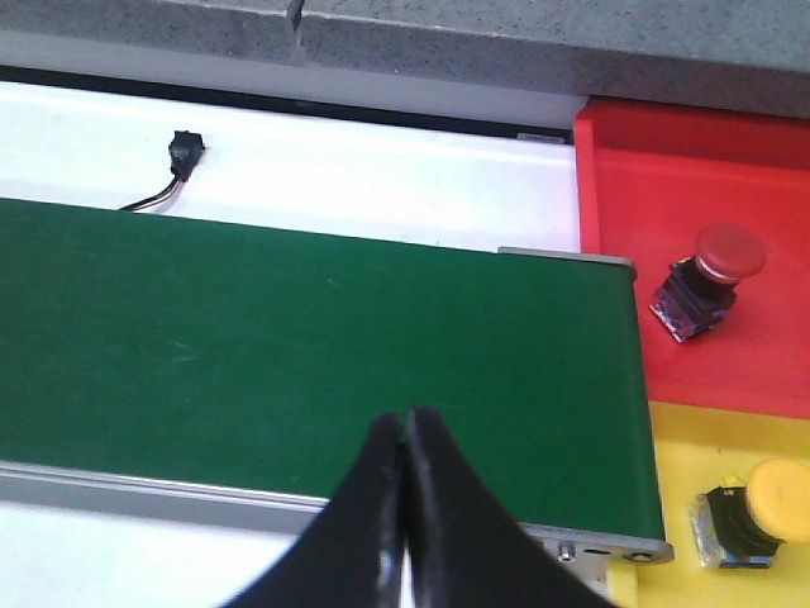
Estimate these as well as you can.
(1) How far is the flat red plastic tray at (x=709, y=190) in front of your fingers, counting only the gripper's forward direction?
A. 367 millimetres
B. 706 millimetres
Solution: A.
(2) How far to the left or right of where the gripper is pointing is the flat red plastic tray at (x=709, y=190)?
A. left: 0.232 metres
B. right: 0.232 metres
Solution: B.
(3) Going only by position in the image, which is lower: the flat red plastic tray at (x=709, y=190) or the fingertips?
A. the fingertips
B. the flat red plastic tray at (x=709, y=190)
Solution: A.
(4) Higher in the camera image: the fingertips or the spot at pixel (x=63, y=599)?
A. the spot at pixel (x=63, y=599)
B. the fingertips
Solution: B.
